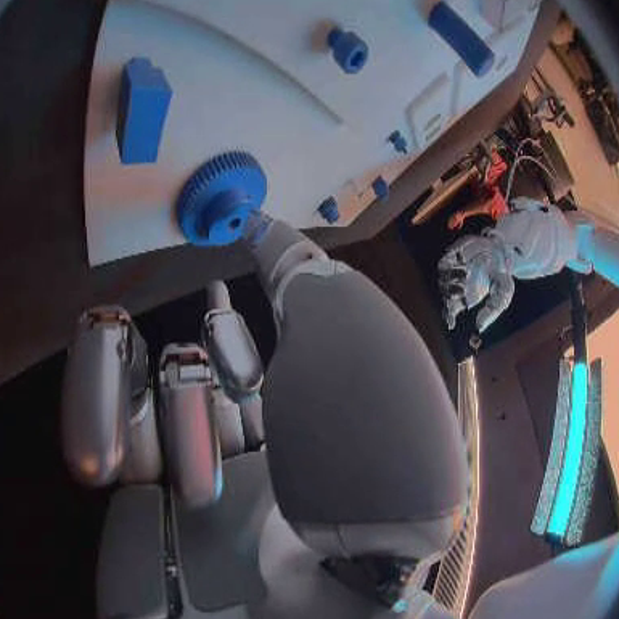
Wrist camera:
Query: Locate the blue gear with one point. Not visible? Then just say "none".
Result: [221, 196]
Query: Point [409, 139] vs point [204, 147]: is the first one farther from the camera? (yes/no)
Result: Yes
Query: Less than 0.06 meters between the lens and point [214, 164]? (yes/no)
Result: No
